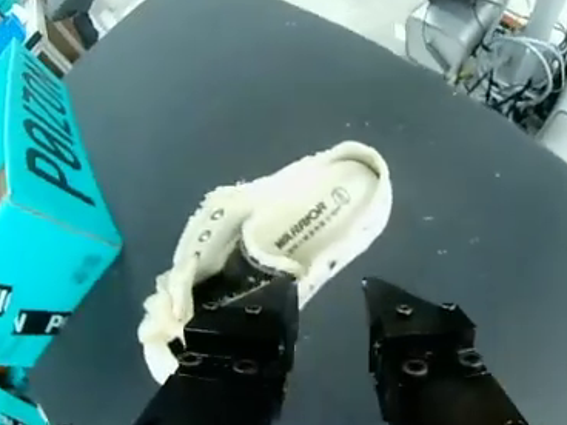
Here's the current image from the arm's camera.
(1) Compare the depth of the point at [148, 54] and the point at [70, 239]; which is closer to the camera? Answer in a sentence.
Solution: The point at [70, 239] is nearer the lens.
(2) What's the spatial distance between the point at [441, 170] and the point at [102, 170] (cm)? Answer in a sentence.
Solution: I get 39.8cm.
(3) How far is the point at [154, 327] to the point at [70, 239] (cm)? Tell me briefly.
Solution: 13.2cm or so.
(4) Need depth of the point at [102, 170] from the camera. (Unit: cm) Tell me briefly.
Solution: Estimated at 38.0cm.
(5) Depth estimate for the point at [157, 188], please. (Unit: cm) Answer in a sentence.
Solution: It's 34.4cm away.
